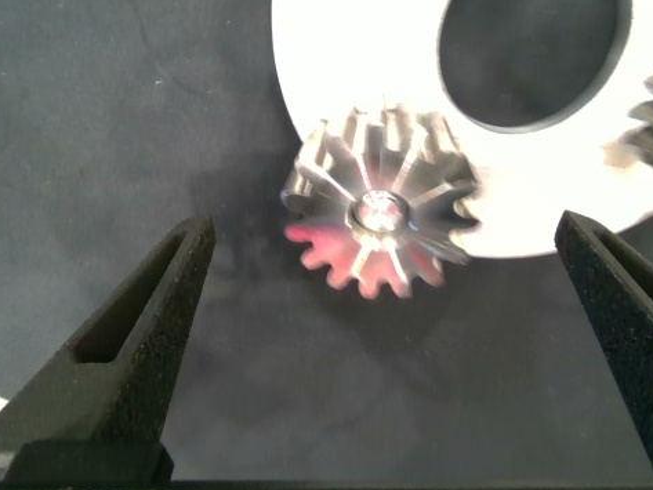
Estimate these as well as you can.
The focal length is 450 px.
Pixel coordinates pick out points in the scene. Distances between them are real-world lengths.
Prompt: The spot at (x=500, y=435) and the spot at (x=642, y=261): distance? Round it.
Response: The distance is about 15 centimeters.

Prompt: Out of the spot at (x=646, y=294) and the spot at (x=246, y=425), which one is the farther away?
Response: The spot at (x=246, y=425) is deeper.

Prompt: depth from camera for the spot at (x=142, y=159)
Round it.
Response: The depth is 16 centimeters.

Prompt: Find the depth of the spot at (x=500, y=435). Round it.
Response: I'd say 22 centimeters.

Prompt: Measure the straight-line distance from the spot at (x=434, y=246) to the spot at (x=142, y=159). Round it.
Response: Around 10 centimeters, point to point.

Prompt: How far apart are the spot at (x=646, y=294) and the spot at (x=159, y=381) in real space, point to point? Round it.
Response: 10 centimeters

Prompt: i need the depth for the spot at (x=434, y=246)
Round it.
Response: Somewhere near 11 centimeters.

